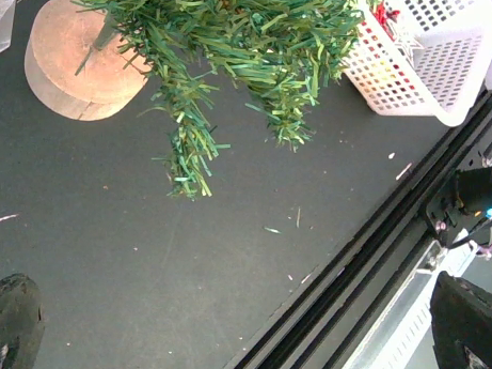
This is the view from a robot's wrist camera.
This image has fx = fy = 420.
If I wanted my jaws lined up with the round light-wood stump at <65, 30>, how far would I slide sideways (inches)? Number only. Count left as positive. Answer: 5.3
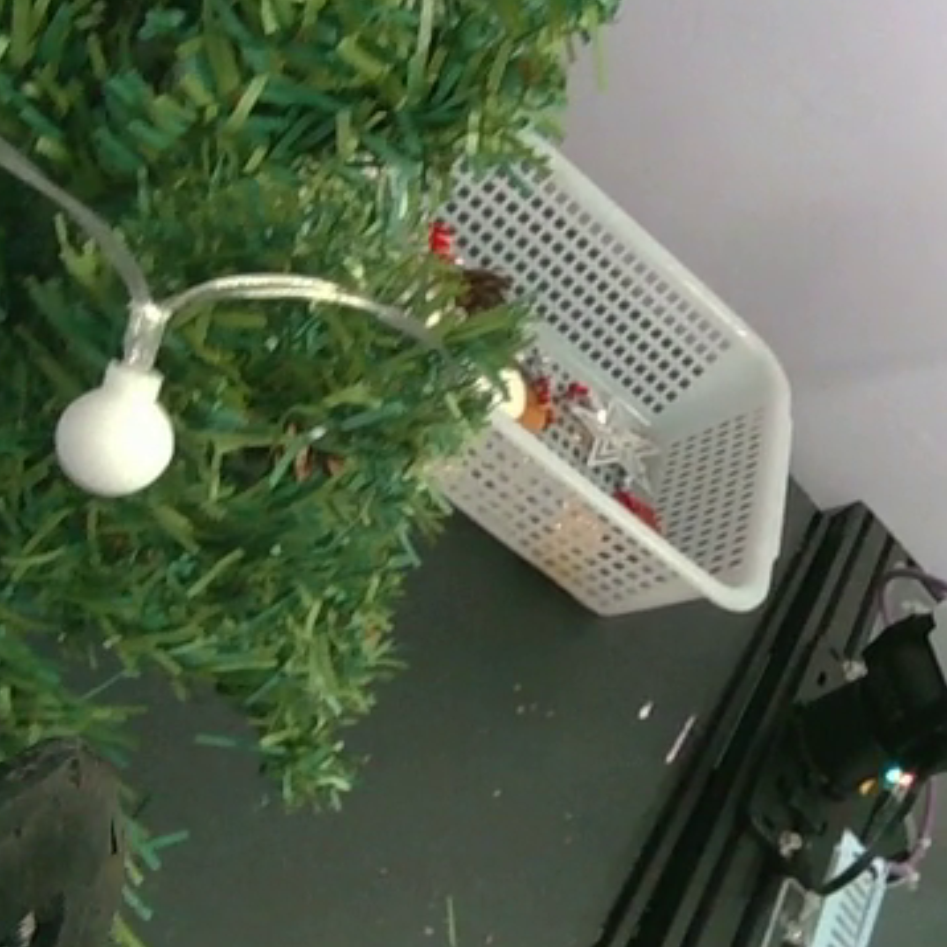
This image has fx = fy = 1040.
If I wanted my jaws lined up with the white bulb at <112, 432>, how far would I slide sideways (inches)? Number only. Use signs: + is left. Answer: 2.8
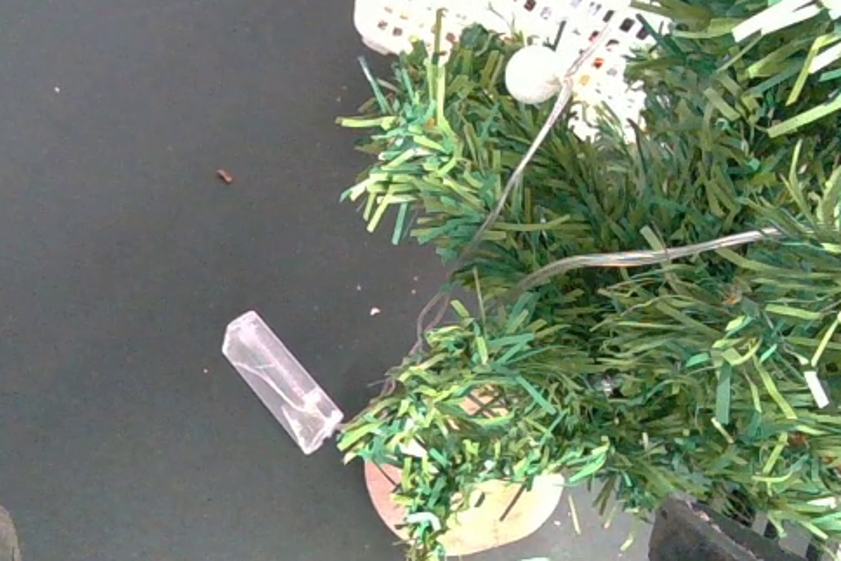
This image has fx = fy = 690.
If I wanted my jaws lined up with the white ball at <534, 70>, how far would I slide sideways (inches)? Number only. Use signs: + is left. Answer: -2.1
